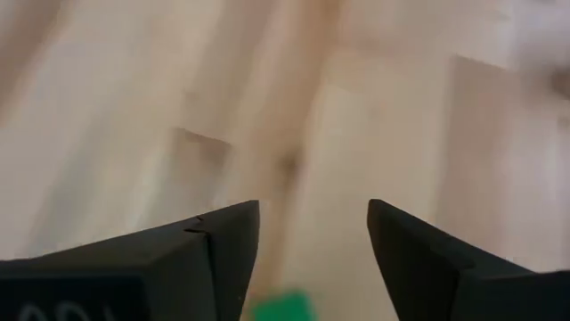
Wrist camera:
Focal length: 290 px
whether the small green block near [280, 307] is farther from the viewer than the spot at [366, 99]
(yes/no)
Answer:
No.
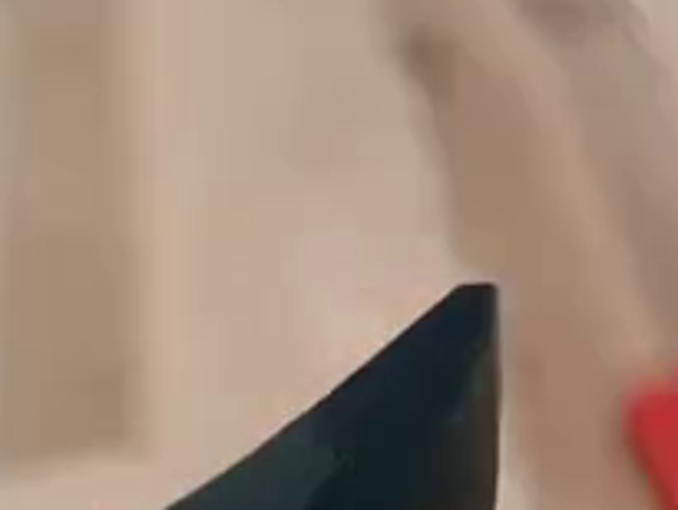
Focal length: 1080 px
whether the spot at [517, 259] is farther from the viewer than the spot at [236, 64]
(yes/no)
Answer:
No.
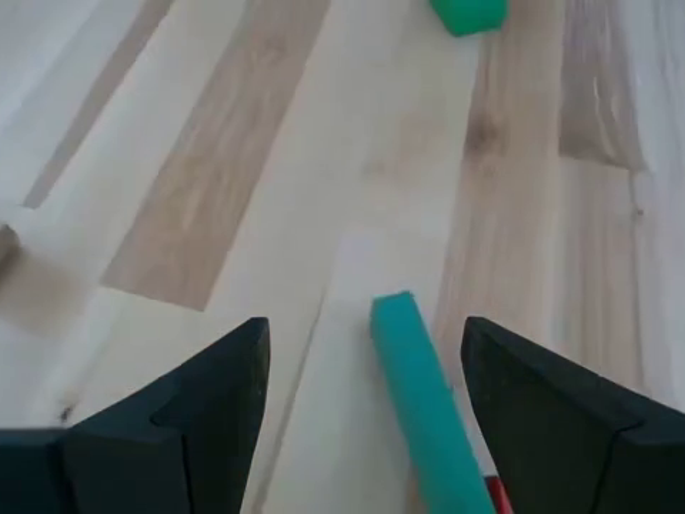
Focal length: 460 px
whether the green brick near [408, 386] is farther from the viewer than the spot at [132, 274]
(yes/no)
Answer:
No.
